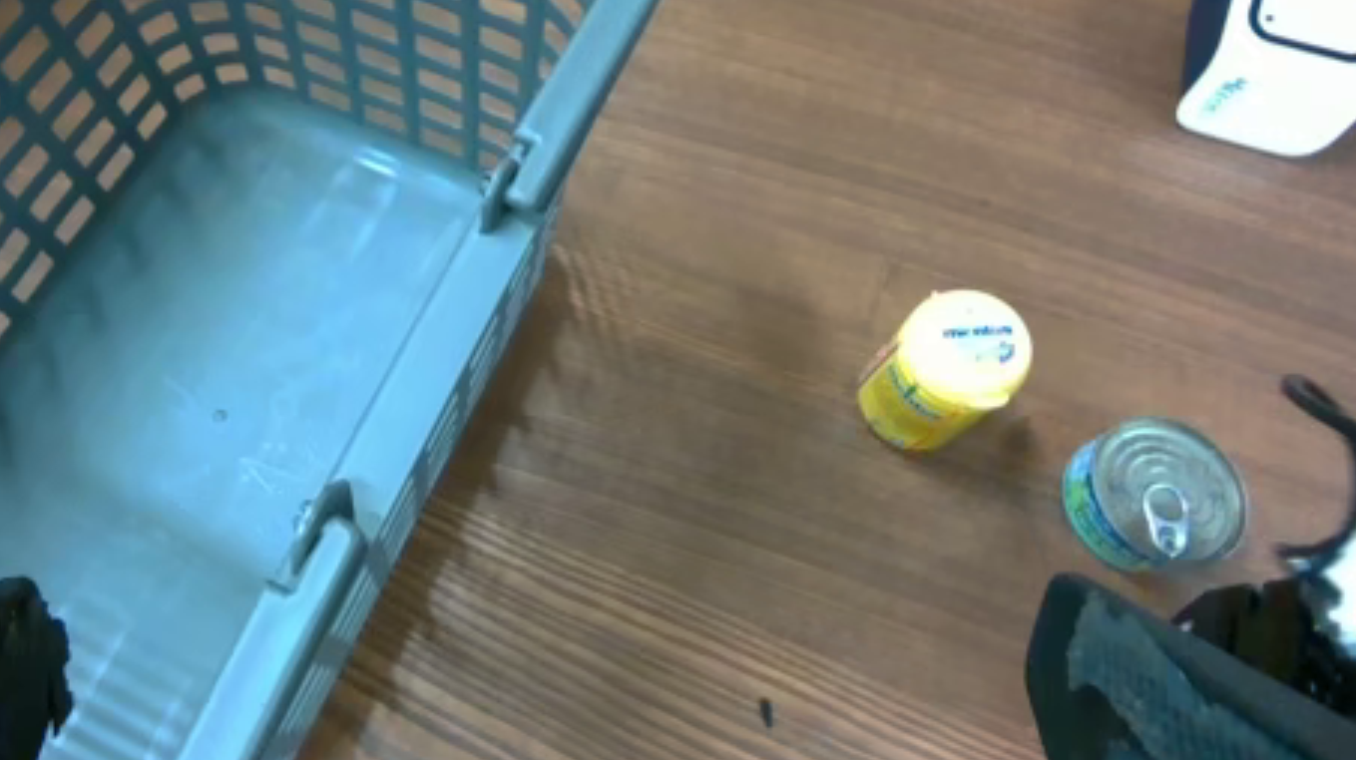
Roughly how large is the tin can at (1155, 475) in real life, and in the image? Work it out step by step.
Real span ≈ 7.3 cm
Endpoints: (1155, 420), (1155, 567)
Apparent span = 567 - 420 = 147 px
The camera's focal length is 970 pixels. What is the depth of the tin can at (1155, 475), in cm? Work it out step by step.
Depth = focal length * real span / apparent span = 970 * 7.3 / 147 = 48.2 cm
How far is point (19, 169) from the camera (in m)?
0.472
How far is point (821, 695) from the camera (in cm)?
46.1
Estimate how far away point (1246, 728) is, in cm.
6.6
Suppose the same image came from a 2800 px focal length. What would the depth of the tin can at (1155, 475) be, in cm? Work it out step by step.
Depth = focal length * real span / apparent span = 2800 * 7.3 / 147 = 139.0 cm
